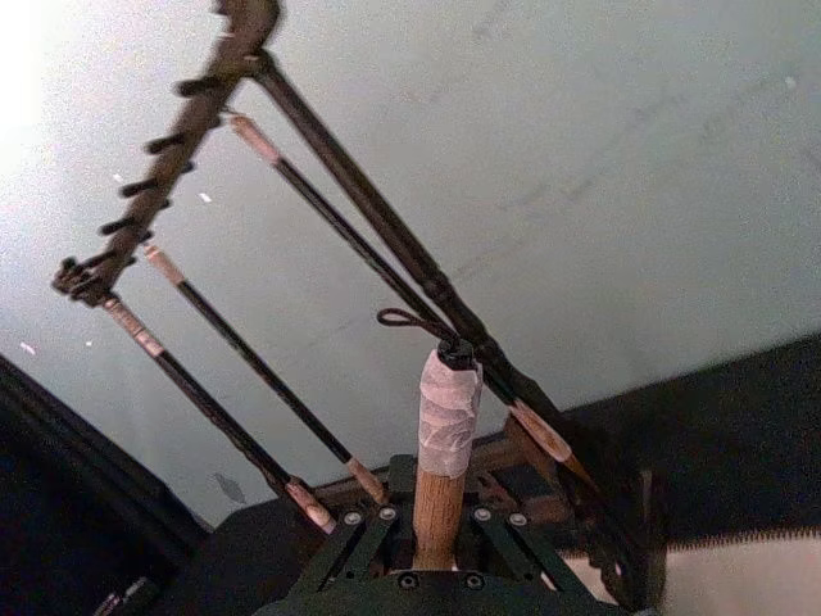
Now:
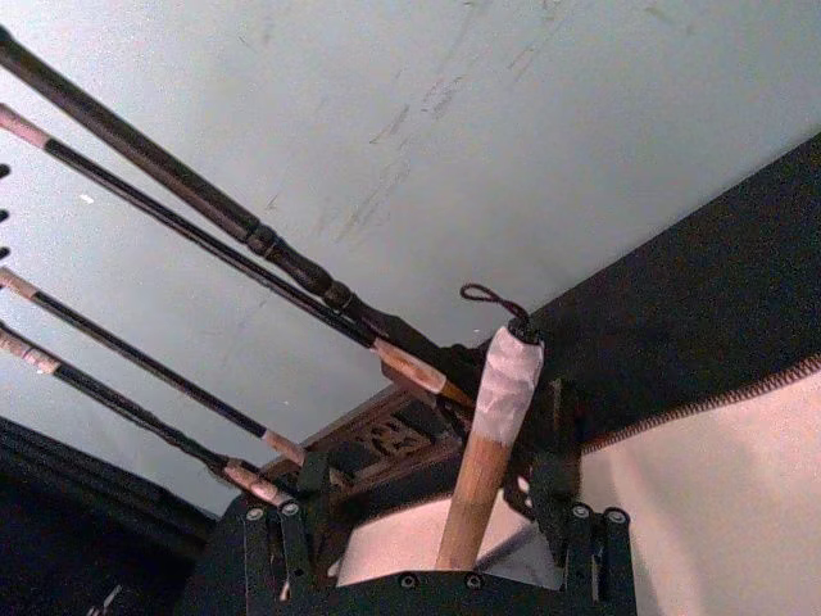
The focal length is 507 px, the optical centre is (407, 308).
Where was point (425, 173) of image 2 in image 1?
[543, 247]
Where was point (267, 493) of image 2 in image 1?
[321, 517]
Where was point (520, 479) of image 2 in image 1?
[615, 563]
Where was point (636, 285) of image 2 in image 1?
[732, 396]
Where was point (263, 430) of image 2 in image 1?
[349, 457]
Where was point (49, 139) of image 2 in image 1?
[279, 157]
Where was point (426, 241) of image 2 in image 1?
[523, 308]
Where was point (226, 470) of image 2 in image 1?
[288, 486]
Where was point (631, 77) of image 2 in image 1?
[770, 205]
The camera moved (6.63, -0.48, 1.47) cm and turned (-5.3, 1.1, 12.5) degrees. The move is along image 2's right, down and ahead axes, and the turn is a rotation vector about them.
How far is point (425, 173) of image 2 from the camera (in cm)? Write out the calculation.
Match in image 1: (543, 247)
Lens distortion: small
Corrected for the turn = (543, 247) rotated by (5.3, -1.1, -12.5) degrees = (513, 172)
Parallax in x = 513 − 425 = 88 px
Pixels from centre = 513 − 407 = 106 px
Depth = (focal length × move right − pixels from centre × move ahead) ÷ parallax = (507 × 6.63 − 106 × 1.47) ÷ 88 = (3361.41 − 155.82) ÷ 88 = 3205.59 ÷ 88 = 36.4 cm
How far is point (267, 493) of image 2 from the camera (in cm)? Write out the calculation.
Match in image 1: (321, 517)
Lens distortion: small
Corrected for the turn = (321, 517) rotated by (5.3, -1.1, -12.5) degrees = (355, 479)
Parallax in x = 355 − 267 = 88 px
Pixels from centre = 355 − 407 = -52 px
Depth = (focal length × move right − pixels from centre × move ahead) ÷ parallax = (507 × 6.63 − (-52) × 1.47) ÷ 88 = (3361.41 − (-76.44)) ÷ 88 = 3437.85 ÷ 88 = 39.1 cm
